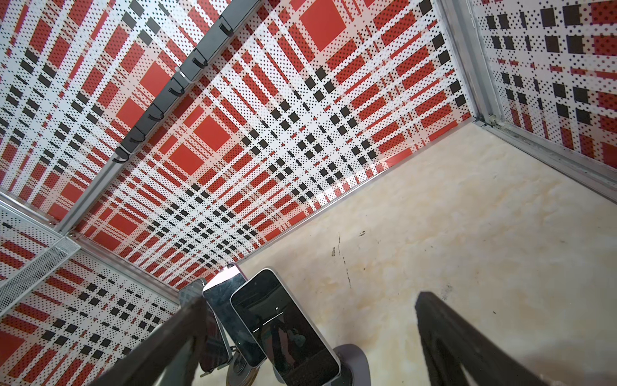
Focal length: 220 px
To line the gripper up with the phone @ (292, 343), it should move 1 inch to the left and 7 inches down.
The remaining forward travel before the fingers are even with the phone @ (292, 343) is 4 inches.
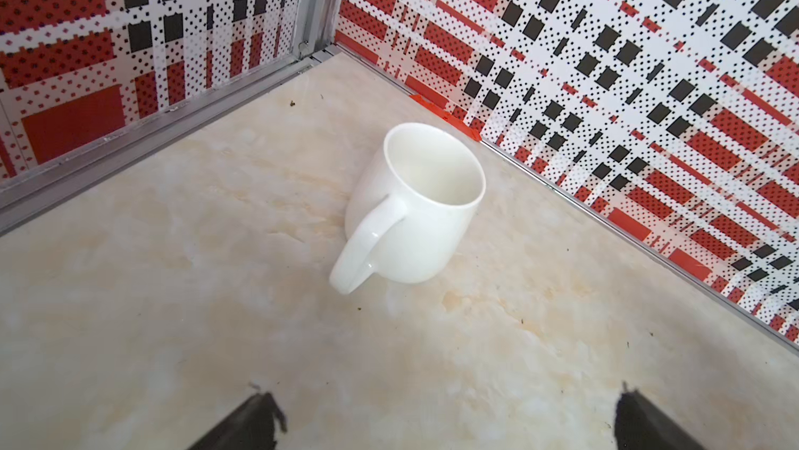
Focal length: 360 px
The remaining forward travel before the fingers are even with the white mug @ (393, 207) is 5 inches.
